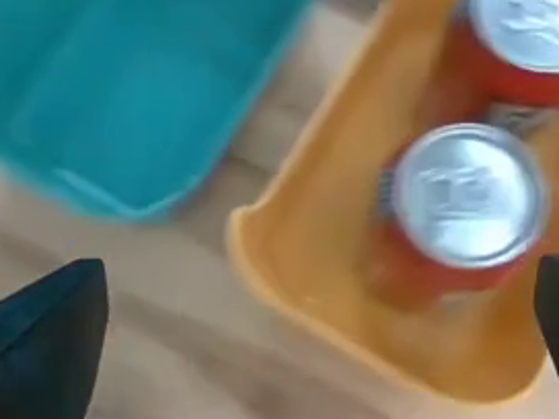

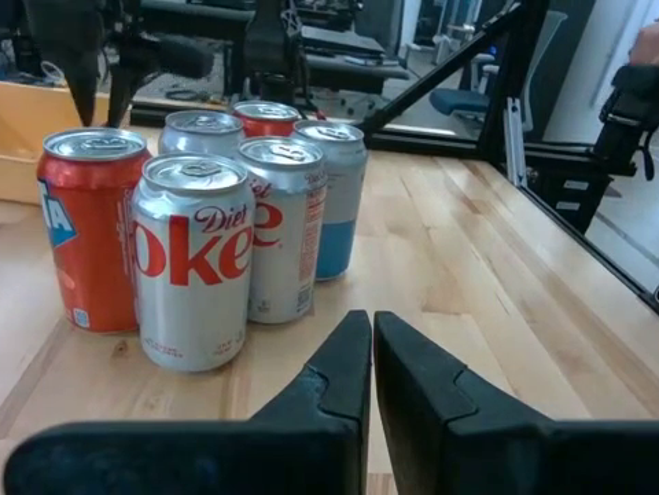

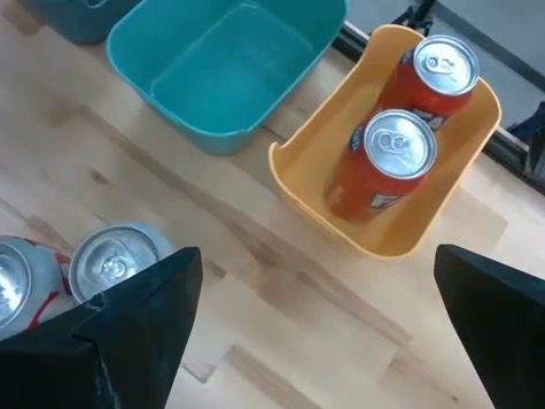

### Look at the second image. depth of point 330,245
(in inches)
13.9 in.

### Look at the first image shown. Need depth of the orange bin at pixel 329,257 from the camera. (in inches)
14.3 in.

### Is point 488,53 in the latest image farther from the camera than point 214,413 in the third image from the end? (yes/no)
Yes.

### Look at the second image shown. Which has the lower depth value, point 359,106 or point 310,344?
Point 310,344.

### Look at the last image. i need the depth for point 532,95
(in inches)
55.9 in.

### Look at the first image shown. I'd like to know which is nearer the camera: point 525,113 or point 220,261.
Point 525,113.

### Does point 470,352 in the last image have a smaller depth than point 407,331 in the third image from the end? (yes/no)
Yes.

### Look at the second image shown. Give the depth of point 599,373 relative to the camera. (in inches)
12.5 in.

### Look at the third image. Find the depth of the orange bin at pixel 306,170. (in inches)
15.1 in.

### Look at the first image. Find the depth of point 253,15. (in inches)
15.6 in.

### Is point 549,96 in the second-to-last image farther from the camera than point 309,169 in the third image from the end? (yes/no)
Yes.

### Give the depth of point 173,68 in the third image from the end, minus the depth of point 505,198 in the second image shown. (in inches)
-8.9 in.

